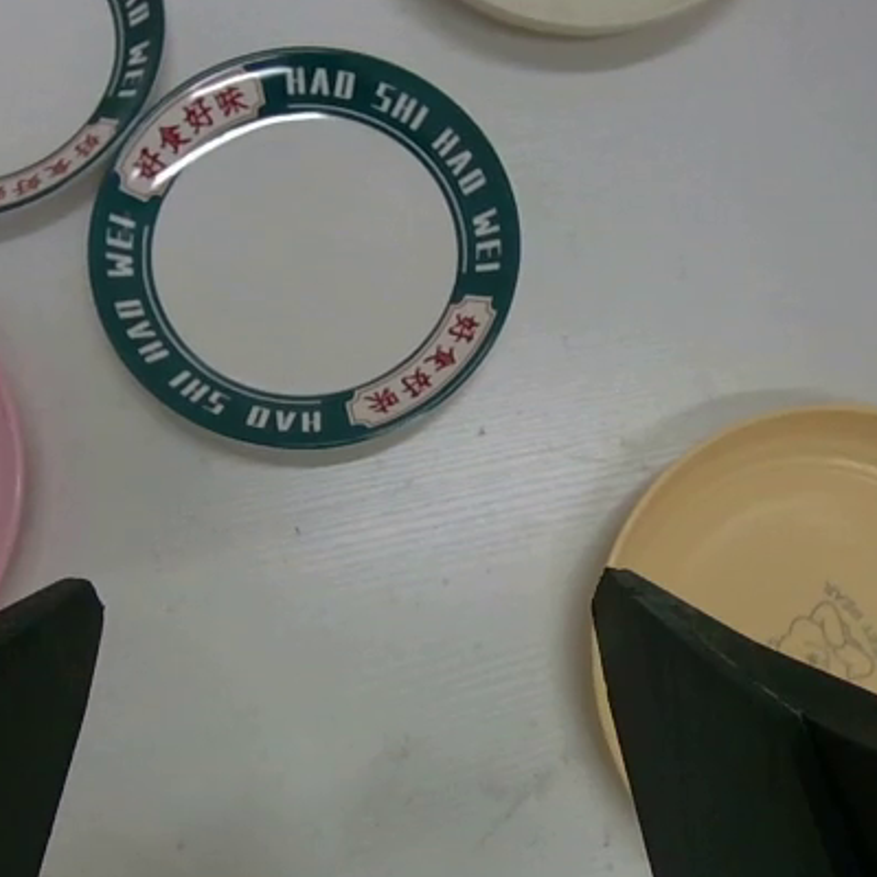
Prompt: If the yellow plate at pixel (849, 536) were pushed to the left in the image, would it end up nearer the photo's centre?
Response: yes

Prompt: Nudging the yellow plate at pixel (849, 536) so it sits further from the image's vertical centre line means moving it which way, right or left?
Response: right

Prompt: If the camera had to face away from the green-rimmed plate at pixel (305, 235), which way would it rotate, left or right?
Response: right

